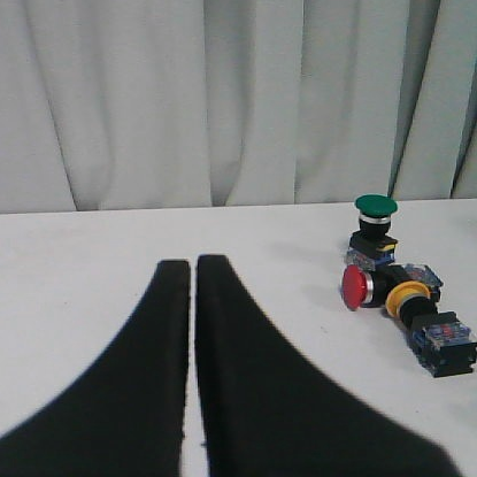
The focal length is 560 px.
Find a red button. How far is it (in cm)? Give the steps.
Position in the image: (353, 281)
Endpoints: (354, 266), (354, 308)
Size in the image = 308 - 266 = 42 px
Actual size ~ 3.7 cm
Depth = focal length * actual size / size in the image = 560 * 3.7 / 42 = 49.3 cm
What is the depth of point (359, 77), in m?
0.637
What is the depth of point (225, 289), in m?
0.106
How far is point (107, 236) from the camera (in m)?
0.657
